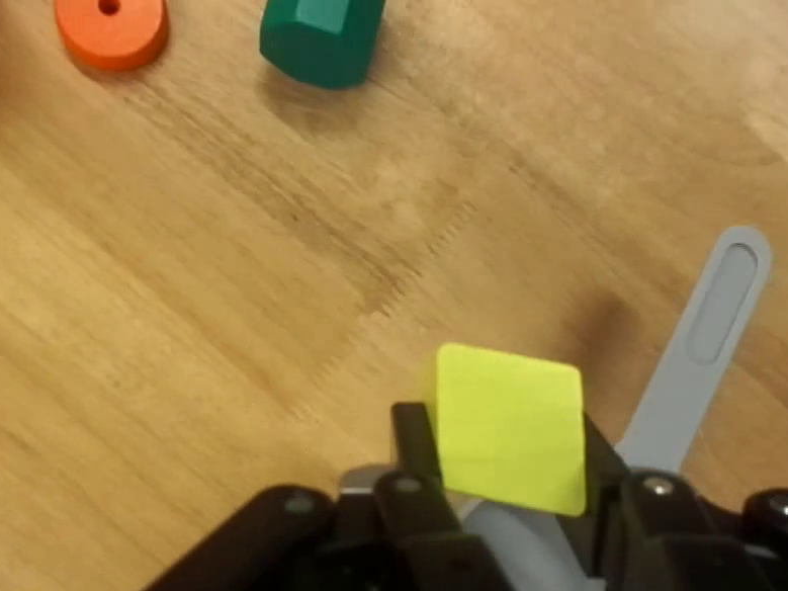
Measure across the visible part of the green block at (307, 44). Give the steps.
True span ~ 3.8 cm
Endpoints: (260, 44), (374, 44)
Span in the image = 374 - 260 = 114 px
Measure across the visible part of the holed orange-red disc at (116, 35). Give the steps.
True span ~ 3.5 cm
Endpoints: (61, 35), (167, 35)
Span in the image = 167 - 61 = 106 px
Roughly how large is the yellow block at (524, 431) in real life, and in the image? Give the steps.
True span ~ 3.1 cm
Endpoints: (429, 414), (584, 443)
Span in the image = sqrt((584 - 429)**2 + (443 - 414)**2) = 158 px
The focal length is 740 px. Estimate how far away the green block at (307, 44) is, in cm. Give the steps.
Distance from the camera = focal length * true span / span in the image = 740 * 3.8 / 114 = 24.7 cm
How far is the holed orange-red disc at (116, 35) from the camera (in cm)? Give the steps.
Distance from the camera = focal length * true span / span in the image = 740 * 3.5 / 106 = 24.4 cm
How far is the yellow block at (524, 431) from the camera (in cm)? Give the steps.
Distance from the camera = focal length * true span / span in the image = 740 * 3.1 / 158 = 14.5 cm
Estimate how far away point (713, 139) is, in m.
0.286
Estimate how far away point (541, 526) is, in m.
0.179
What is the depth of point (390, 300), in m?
0.267
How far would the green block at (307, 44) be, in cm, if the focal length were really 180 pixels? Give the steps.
Distance from the camera = focal length * true span / span in the image = 180 * 3.8 / 114 = 6.0 cm
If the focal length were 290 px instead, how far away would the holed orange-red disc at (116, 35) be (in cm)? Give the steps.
Distance from the camera = focal length * true span / span in the image = 290 * 3.5 / 106 = 9.6 cm
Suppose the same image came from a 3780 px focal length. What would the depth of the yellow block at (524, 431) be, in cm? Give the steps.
Distance from the camera = focal length * true span / span in the image = 3780 * 3.1 / 158 = 74.2 cm
